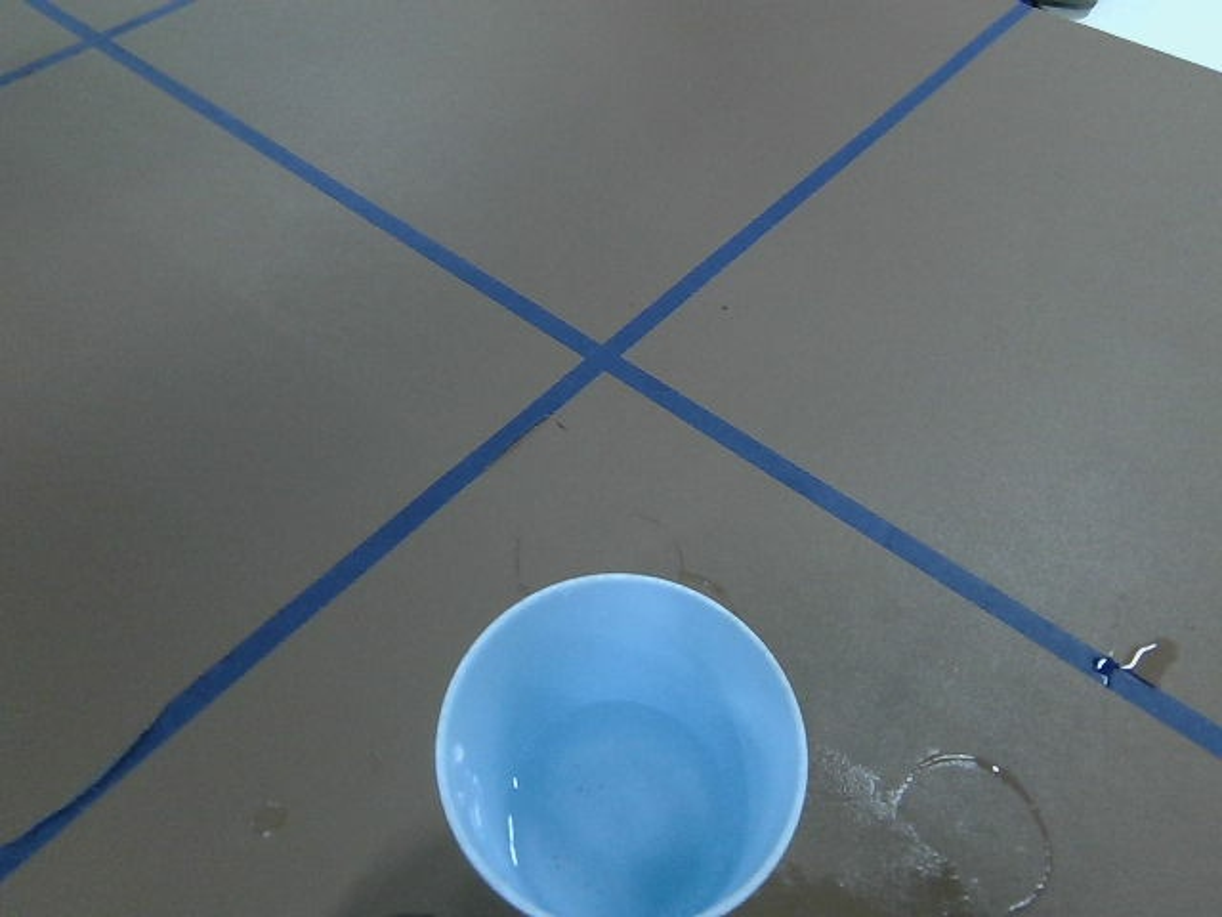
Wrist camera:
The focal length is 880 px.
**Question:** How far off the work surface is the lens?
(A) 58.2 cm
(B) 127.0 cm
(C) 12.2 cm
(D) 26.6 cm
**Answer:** (D)

